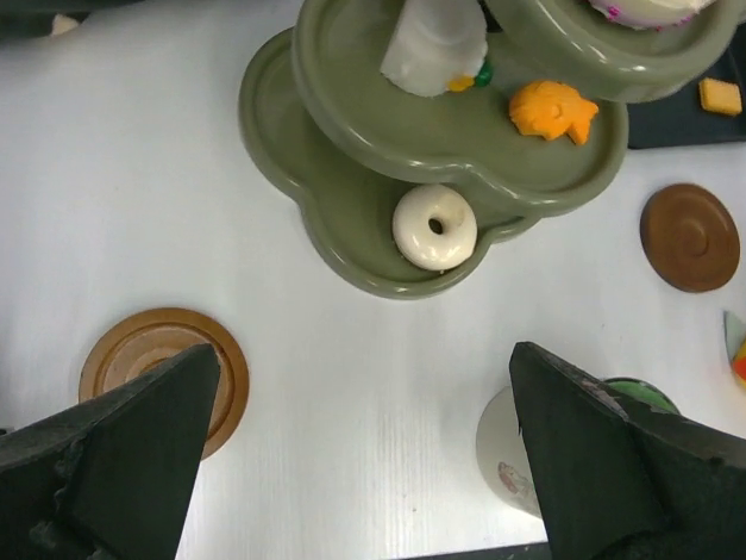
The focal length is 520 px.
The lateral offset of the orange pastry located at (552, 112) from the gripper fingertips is 0.113 m to the right.
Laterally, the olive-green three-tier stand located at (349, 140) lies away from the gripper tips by 0.008 m to the left.
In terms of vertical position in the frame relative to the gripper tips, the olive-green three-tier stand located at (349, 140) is further up.
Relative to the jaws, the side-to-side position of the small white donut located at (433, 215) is 0.054 m to the right.
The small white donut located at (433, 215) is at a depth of 0.403 m.
